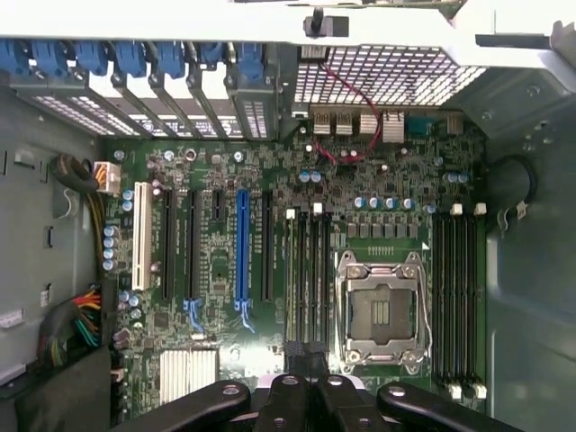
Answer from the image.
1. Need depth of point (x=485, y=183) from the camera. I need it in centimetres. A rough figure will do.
31 cm
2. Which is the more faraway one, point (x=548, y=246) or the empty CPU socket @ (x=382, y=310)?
The empty CPU socket @ (x=382, y=310)
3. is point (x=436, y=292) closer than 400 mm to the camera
Yes
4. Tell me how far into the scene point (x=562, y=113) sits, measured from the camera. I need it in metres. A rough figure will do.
0.20 m
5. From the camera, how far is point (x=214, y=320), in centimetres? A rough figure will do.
30 cm
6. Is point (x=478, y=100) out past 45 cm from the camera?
No
